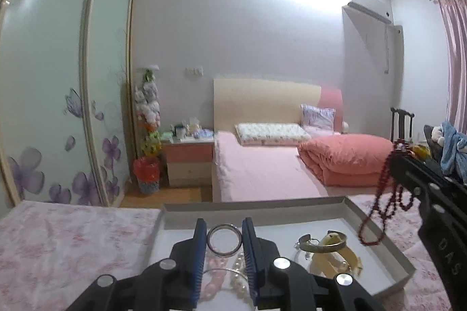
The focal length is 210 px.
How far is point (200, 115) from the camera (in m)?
2.094
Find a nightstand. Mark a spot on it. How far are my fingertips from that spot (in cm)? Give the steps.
Where the fingertips would meet: at (224, 228), depth ≈ 13.1 cm
Nightstand: at (188, 157), depth ≈ 190.4 cm
Ahead = object depth - fingertip depth = 190.4 - 13.1 = 177.3 cm
Right of the fingertips ≈ -33.5 cm
Down from the fingertips ≈ -19.0 cm
Distance = sqrt(ahead^2 + right^2 + down^2) = sqrt(177.3^2 + (-33.5)^2 + (-19.0)^2) = 181.4 cm
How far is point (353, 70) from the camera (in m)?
1.980
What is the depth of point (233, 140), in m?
1.877
